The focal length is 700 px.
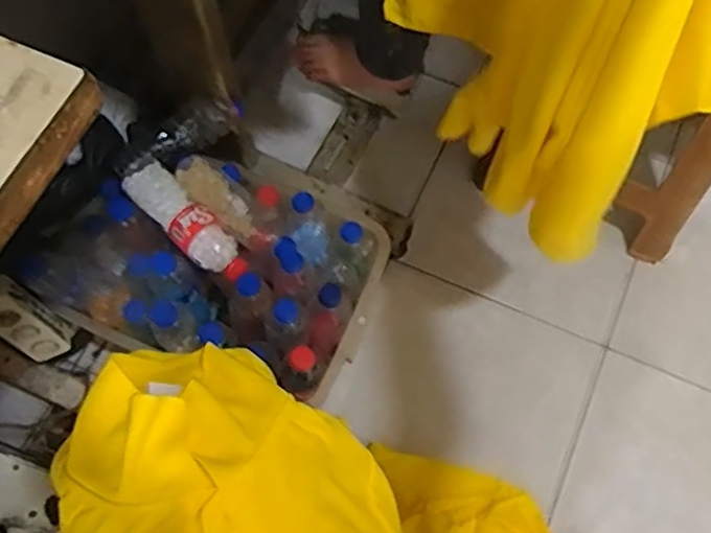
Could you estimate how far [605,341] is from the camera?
1.188 meters

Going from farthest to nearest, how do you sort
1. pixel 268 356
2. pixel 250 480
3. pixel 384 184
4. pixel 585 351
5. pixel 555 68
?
pixel 384 184 > pixel 585 351 > pixel 268 356 > pixel 555 68 > pixel 250 480

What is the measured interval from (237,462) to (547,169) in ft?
1.248

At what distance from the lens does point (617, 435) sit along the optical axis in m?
1.037

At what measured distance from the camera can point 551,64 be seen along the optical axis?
0.591 meters

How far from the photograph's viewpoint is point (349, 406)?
113.7 cm

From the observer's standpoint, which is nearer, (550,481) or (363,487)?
(363,487)

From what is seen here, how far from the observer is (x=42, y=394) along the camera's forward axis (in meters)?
1.076

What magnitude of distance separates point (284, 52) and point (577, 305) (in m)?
0.696

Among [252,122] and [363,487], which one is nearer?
[363,487]

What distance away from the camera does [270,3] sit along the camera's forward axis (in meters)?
1.207

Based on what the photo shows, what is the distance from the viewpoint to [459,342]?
3.731ft

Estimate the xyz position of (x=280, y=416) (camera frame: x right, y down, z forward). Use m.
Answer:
(-0.059, 0.119, 0.553)

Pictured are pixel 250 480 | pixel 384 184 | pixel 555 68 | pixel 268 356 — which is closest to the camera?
pixel 250 480

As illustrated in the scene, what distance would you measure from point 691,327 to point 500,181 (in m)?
0.687

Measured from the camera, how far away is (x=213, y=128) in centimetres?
101.2

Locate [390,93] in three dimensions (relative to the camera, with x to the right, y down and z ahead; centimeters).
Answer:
(6.5, -31.9, 128.4)

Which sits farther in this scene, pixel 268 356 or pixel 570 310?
pixel 570 310

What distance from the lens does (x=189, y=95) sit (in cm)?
100.6

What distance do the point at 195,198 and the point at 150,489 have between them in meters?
0.558

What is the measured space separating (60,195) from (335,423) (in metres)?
0.561

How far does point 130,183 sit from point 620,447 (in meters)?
0.801

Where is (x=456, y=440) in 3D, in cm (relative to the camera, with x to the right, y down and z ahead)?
(16.1, 27.7, 111.0)
